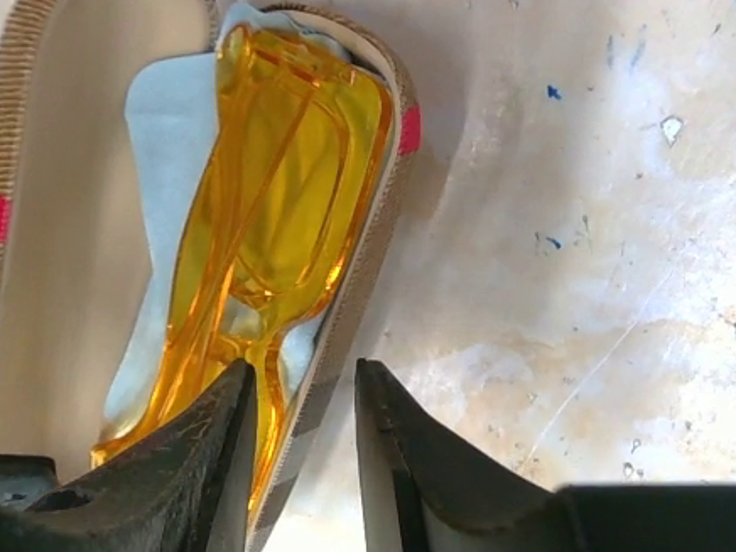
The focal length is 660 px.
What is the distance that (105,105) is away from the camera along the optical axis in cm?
13.4

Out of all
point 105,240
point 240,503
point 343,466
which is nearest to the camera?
point 240,503

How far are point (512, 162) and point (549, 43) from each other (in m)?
0.027

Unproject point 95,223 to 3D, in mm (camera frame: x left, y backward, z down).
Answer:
(61, -143, -12)

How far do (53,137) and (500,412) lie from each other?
0.411ft

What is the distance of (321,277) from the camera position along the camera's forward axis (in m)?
0.134

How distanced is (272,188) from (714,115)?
9.3 centimetres

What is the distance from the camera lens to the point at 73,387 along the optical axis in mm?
156

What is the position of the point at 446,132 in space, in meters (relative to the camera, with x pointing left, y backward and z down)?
(-0.019, -0.162, -0.035)

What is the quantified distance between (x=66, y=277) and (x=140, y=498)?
3.34 inches

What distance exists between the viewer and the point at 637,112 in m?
0.147

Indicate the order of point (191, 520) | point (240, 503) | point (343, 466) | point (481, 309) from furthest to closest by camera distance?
point (343, 466)
point (481, 309)
point (240, 503)
point (191, 520)

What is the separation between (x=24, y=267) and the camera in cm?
13.2

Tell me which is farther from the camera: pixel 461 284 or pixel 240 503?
pixel 461 284

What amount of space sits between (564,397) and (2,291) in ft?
0.436

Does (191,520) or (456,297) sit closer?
(191,520)

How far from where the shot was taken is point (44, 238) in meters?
0.133

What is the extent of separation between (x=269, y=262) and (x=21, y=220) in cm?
5.0

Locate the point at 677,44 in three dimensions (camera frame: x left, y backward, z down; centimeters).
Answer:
(-6.4, -14.1, -4.8)

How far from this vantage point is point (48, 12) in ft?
0.390

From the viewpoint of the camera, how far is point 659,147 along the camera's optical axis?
0.147m

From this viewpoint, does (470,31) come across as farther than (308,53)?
Yes

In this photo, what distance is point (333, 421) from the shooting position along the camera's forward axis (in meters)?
0.194
